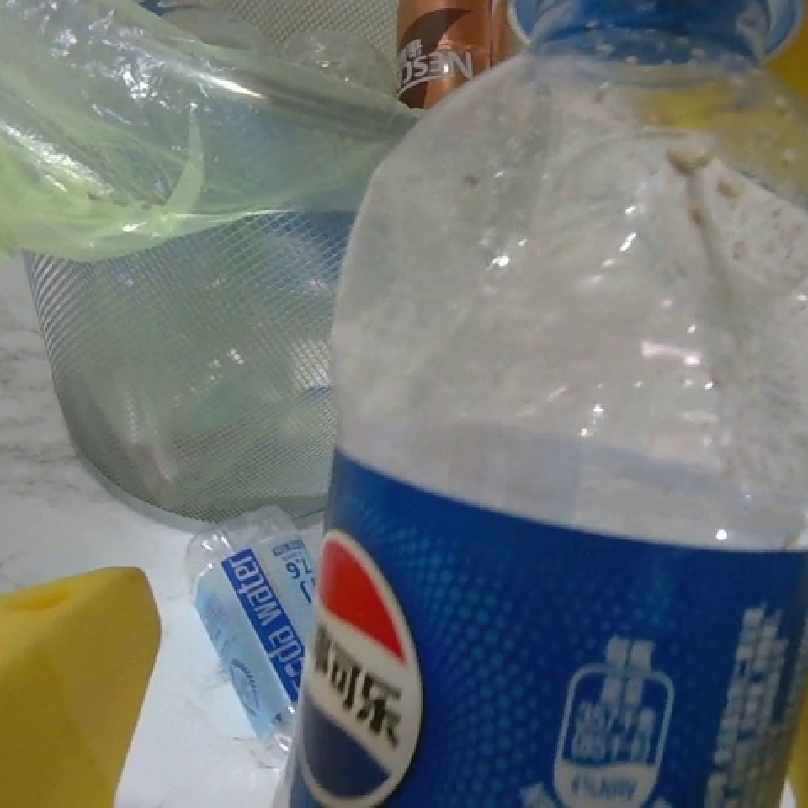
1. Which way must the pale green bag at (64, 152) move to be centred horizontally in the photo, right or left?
Right
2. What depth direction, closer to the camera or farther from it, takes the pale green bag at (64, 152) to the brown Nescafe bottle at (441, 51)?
Farther
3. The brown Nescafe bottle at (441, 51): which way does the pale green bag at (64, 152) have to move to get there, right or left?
Right
